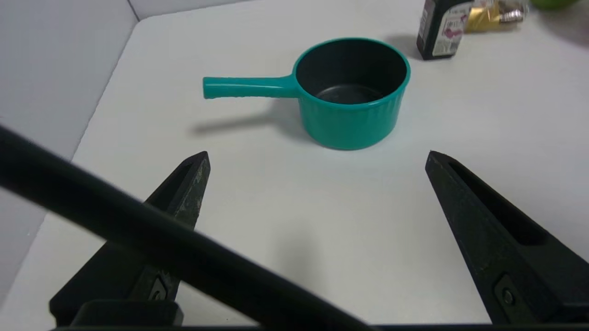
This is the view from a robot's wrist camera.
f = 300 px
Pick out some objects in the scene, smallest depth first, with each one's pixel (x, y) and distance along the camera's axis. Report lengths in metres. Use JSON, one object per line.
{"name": "black bottle", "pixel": [443, 22], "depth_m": 0.344}
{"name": "teal saucepan", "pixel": [349, 92], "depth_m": 0.355}

